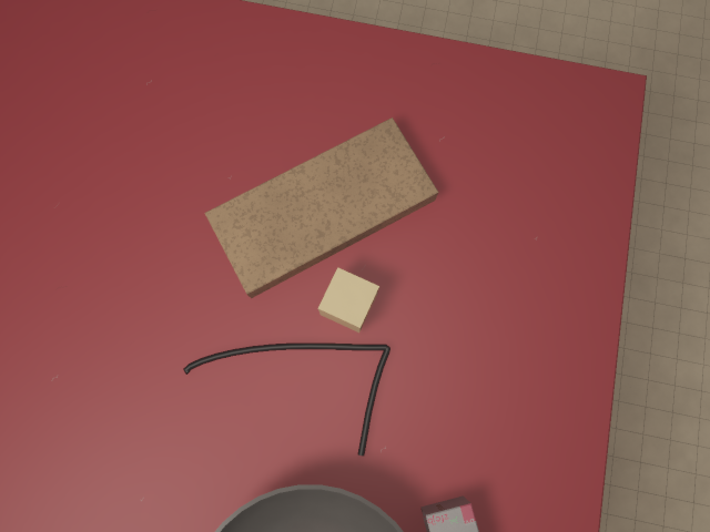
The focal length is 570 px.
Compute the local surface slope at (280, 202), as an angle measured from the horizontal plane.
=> 0 degrees
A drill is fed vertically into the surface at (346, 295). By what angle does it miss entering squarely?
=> 0 degrees
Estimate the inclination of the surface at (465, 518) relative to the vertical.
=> 90 degrees
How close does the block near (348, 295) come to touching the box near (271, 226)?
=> 0.019m
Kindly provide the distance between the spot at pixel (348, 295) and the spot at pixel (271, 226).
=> 0.089m
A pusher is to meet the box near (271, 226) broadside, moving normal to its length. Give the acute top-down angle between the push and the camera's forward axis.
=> 29 degrees
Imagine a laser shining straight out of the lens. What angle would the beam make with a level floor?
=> 77 degrees
